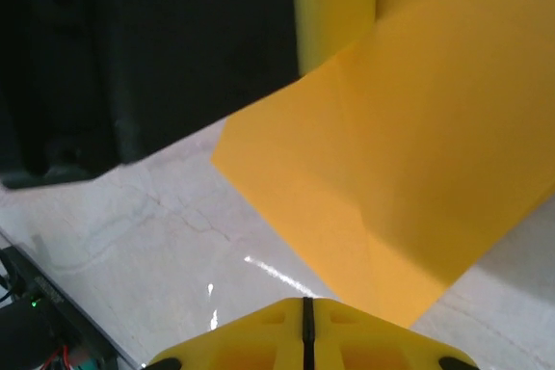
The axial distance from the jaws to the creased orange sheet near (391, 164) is 32 mm.
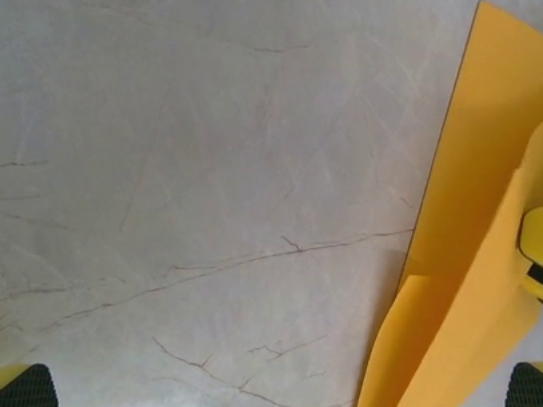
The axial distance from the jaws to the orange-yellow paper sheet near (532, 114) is 131 mm.
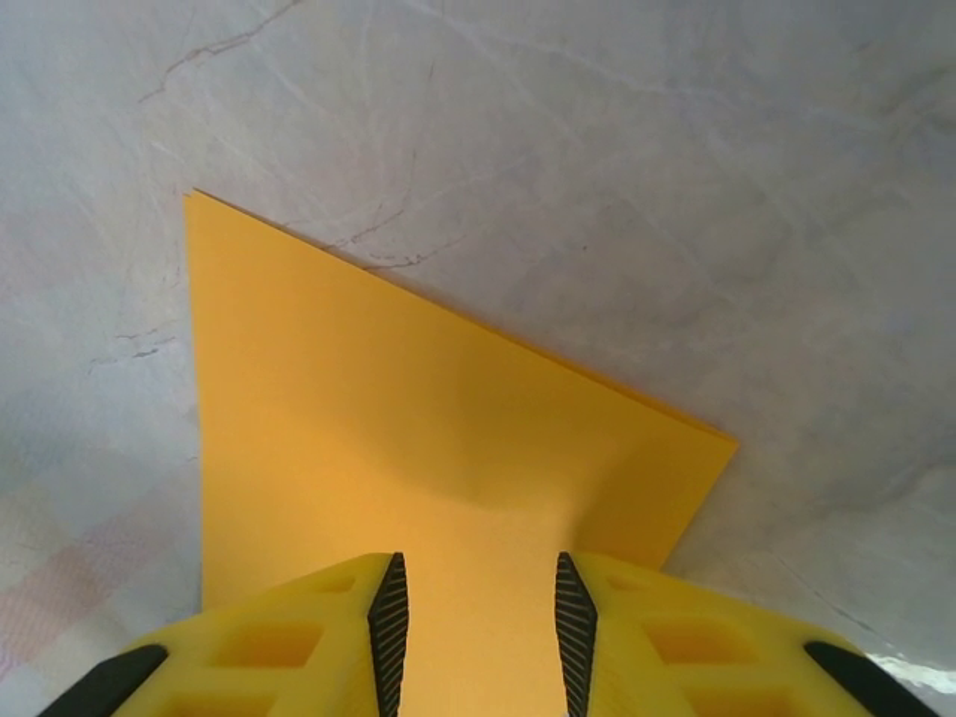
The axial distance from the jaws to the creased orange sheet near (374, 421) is 21 mm.
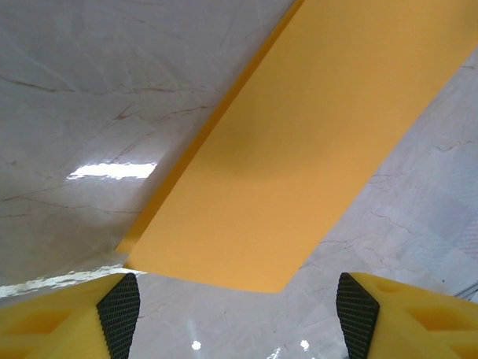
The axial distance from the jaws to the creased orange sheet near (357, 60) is 47 mm.
